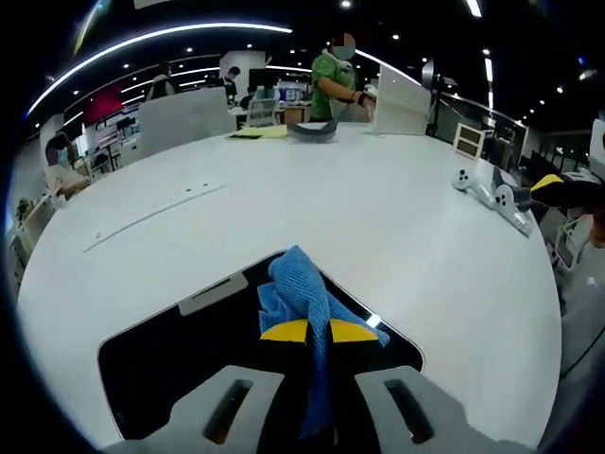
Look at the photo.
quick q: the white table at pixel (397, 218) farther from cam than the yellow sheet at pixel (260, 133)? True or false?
false
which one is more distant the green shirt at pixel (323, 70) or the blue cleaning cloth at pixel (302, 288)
the green shirt
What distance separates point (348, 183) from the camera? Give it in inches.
roughly 13.1in
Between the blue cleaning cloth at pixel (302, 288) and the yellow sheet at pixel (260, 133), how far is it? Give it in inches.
roughly 27.9in
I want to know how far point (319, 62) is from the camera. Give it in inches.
roughly 40.5in
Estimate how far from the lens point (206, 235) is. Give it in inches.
roughly 8.2in
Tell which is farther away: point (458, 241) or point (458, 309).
point (458, 241)
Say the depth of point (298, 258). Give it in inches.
roughly 5.3in
